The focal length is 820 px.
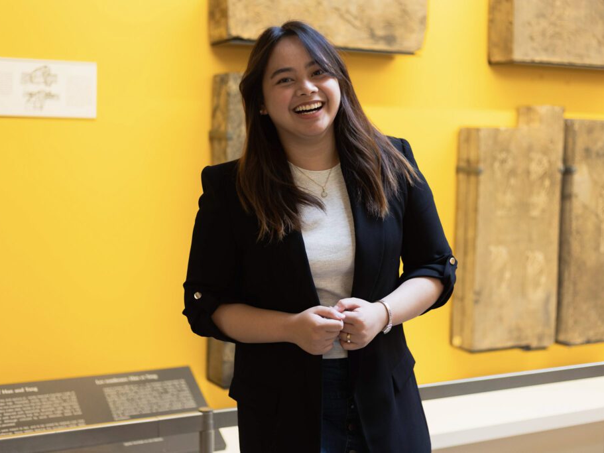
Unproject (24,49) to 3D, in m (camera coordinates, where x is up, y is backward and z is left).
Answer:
(0.68, -3.17, 1.07)

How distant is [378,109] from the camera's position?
3919mm

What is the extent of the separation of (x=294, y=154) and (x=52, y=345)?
1797 mm

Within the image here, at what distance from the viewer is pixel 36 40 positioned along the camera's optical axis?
318 centimetres

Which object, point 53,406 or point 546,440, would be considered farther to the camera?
point 546,440

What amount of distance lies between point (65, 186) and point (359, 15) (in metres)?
1.46

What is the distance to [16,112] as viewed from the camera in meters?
3.18

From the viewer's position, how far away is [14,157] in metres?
3.19

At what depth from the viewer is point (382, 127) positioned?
3948 mm

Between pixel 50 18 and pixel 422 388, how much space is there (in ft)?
7.87

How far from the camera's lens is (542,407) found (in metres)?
3.98

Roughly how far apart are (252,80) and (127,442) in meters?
1.73

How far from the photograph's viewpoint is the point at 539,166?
4.14 m

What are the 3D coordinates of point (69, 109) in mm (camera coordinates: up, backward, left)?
(465, -3266, 924)

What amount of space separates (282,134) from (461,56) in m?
2.42

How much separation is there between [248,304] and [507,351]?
9.27 ft

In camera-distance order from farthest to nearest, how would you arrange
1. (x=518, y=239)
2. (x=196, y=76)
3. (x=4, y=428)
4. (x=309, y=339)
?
(x=518, y=239) > (x=196, y=76) > (x=4, y=428) > (x=309, y=339)

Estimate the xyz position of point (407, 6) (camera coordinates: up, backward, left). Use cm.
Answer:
(100, -372, -48)

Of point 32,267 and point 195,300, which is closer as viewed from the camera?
point 195,300

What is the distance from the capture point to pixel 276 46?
1.89 m

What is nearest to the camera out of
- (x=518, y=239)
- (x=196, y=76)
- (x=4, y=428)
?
(x=4, y=428)

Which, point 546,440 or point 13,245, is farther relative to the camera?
point 546,440

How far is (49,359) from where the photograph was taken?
10.8ft
